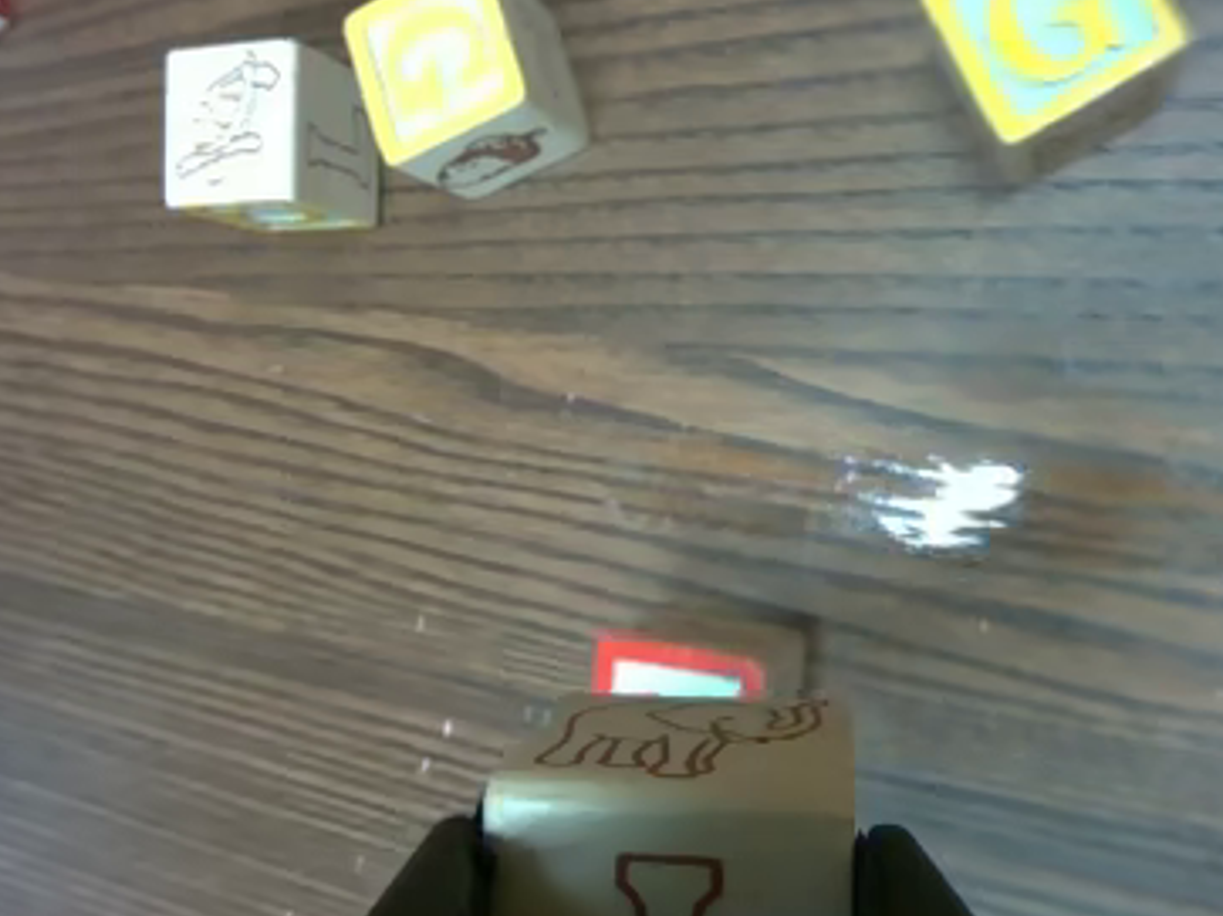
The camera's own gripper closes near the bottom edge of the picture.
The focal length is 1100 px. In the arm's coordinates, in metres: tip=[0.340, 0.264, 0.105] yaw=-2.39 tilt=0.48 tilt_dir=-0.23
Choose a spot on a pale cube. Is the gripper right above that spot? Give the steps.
Pale cube: pixel (667, 890)
Where the gripper would land: (707, 884)
Offset right in the picture ≈ 0.001 m
Offset up in the picture ≈ 0.004 m
Picture right, in the arm's axes = (cos(yaw), sin(yaw)) = (cos(-2.39), sin(-2.39)) = (-0.731, -0.683)
Picture up, in the arm's axes = (-sin(yaw), cos(yaw)) = (0.683, -0.731)
Move = offset right * picture right + offset up * picture up = 0.001 * (-0.731, -0.683) + 0.004 * (0.683, -0.731) = (0.002, -0.004) m
New position = tip + move = (0.340, 0.264) + (0.002, -0.004) = (0.342, 0.260) m
Length of the move = sqrt(0.002^2 + (-0.004)^2) = 0.004 m
Lined up (within 0.02 m)? 0.004 < 0.02, so yes
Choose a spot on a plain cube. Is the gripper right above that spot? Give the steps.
Plain cube: pixel (265, 130)
Where the gripper would land: (707, 884)
Offset right in the picture ≈ -0.112 m
Offset up in the picture ≈ 0.097 m
Picture right, in the arm's axes = (cos(yaw), sin(yaw)) = (cos(-2.39), sin(-2.39)) = (-0.731, -0.683)
Picture up, in the arm's axes = (-sin(yaw), cos(yaw)) = (0.683, -0.731)
Move = offset right * picture right + offset up * picture up = -0.112 * (-0.731, -0.683) + 0.097 * (0.683, -0.731) = (0.148, 0.006) m
New position = tip + move = (0.340, 0.264) + (0.148, 0.006) = (0.488, 0.270) m
Length of the move = sqrt(0.148^2 + 0.006^2) = 0.148 m
Lined up (within 0.02 m)? 0.148 >= 0.02, so no
